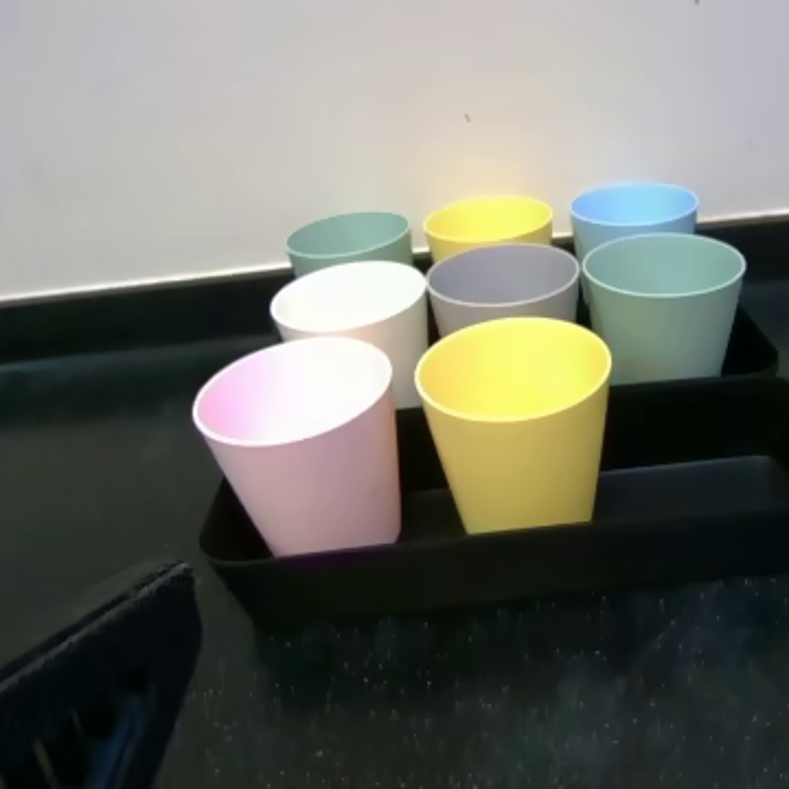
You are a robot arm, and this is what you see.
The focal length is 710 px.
Question: Approaching the white cup located at (360, 299) to sweep it apart from the grey cup located at (509, 281): come at it from the right or left, in camera terms?
Answer: right

Question: If someone viewed this photo upside down, would the pink cup located at (290, 413) look higher than the grey cup located at (509, 281) to them?
Answer: yes

Question: If this image were shown on a transparent display and viewed from its back, is the grey cup located at (509, 281) to the right or left of the pink cup located at (290, 413)?
Answer: left

